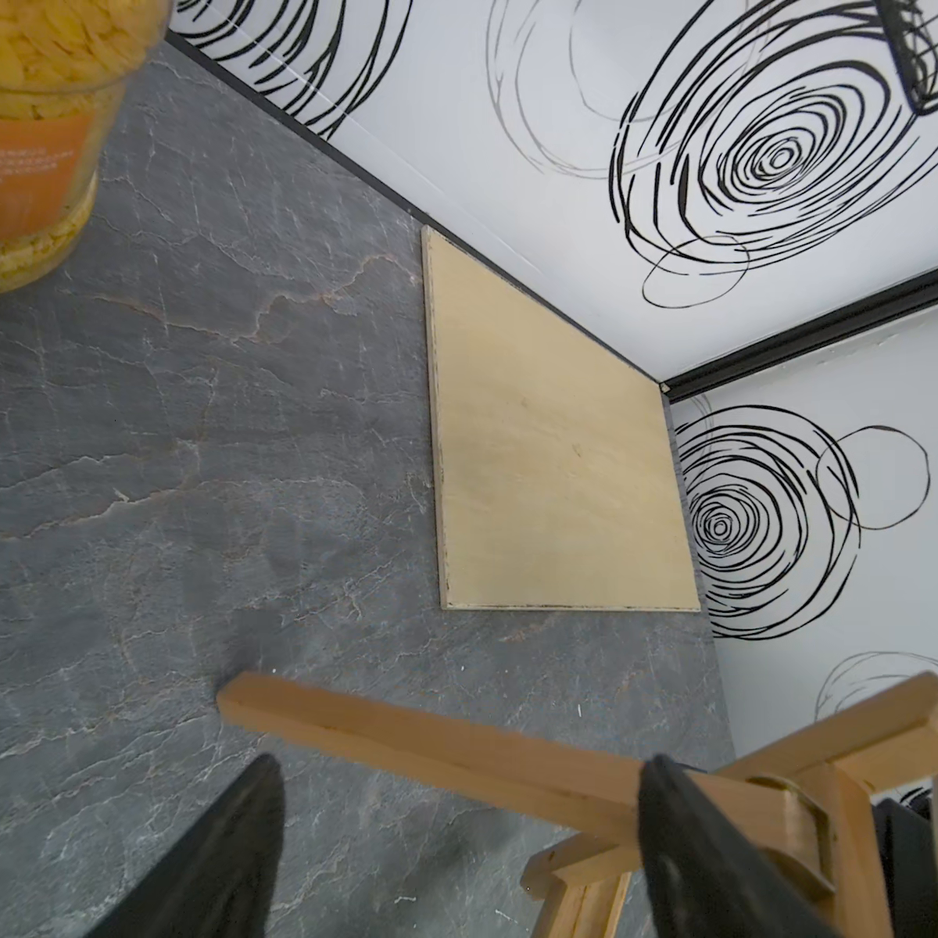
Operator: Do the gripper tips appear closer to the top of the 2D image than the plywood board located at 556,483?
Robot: no
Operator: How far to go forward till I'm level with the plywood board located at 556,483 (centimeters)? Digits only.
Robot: 37.5
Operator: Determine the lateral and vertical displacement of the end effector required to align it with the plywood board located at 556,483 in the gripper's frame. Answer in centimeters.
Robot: 8.7 to the right / 14.1 down
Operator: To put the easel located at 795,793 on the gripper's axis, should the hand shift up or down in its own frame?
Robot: down
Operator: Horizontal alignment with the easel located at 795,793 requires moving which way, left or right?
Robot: right
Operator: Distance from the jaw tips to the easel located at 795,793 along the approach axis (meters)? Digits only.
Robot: 0.030
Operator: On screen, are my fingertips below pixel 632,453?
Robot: yes
